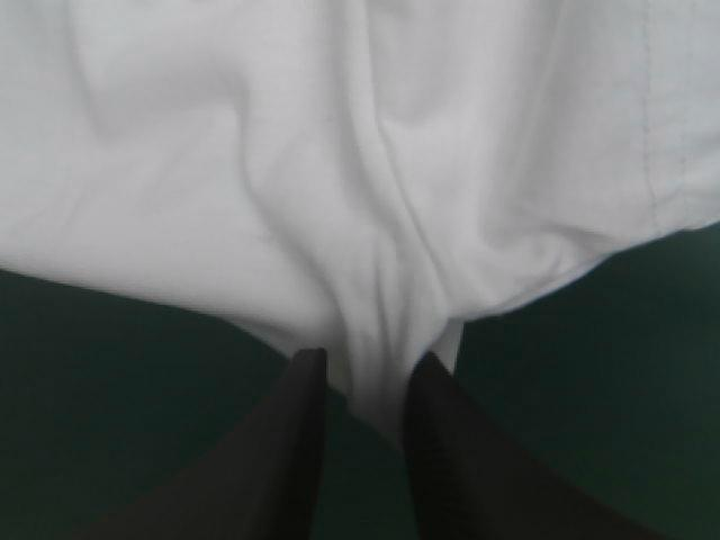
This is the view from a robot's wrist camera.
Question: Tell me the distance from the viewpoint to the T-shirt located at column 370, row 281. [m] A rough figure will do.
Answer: The depth is 0.12 meters.

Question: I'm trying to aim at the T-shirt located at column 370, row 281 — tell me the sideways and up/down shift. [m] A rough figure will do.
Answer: I'd say 0.00 meters to the right and 0.02 meters up.

